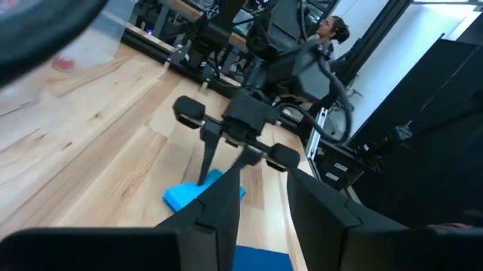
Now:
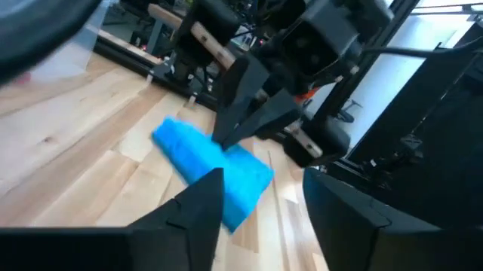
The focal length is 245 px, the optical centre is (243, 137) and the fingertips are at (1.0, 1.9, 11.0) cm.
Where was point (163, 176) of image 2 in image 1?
[187, 148]
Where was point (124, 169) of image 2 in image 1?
[156, 142]
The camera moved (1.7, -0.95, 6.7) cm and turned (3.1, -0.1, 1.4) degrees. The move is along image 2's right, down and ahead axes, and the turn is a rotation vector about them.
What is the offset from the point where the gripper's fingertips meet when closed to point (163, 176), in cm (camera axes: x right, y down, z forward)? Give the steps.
Same point in image 1: (187, 148)
Lens distortion: small
Without the rotation = (187, 148) rotated by (-3.1, 0.1, -1.4) degrees = (188, 163)
Disparity in x = 188 − 163 = 25 px
Pixels from centre = 188 − 243 = -55 px
Depth = (focal length × move right − pixels from centre × move ahead) ÷ disparity = (245 × 1.7 − (-55) × 6.7) ÷ 25 = (416.5 − (-368.5)) ÷ 25 = 785 ÷ 25 = 31.4 cm
Right of the camera = (x − centre x) × depth ÷ focal length = (163 − 243) × 31.4 ÷ 245 = -10.3 cm
Down from the camera = (y − centre y) × depth ÷ focal length = (176 − 137) × 31.4 ÷ 245 = 5.0 cm
Offset = (right, down, depth) − fingertips = (-10.3, 5.0, 31.4) − (1.0, 1.9, 11.0) = (-11.3, 3.1, 20.4) cm
If I closed now, would that point be between the fingertips? no
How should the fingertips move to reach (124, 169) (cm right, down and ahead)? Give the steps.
Same point in image 1: (156, 142)
Lens distortion: small
Without the rotation = (156, 142) rotated by (-3.1, 0.1, -1.4) degrees = (157, 157)
Disparity in x = 157 − 124 = 33 px
Pixels from centre = 157 − 243 = -86 px
Depth = (focal length × move right − pixels from centre × move ahead) ÷ disparity = (245 × 1.7 − (-86) × 6.7) ÷ 33 = (416.5 − (-576.2)) ÷ 33 = 992.7 ÷ 33 = 30.1 cm
Right of the camera = (x − centre x) × depth ÷ focal length = (124 − 243) × 30.1 ÷ 245 = -14.6 cm
Down from the camera = (y − centre y) × depth ÷ focal length = (169 − 137) × 30.1 ÷ 245 = 3.9 cm
Offset = (right, down, depth) − fingertips = (-14.6, 3.9, 30.1) − (1.0, 1.9, 11.0) = (-15.6, 2.0, 19.1) cm
If I closed now, would that point be between the fingertips? no
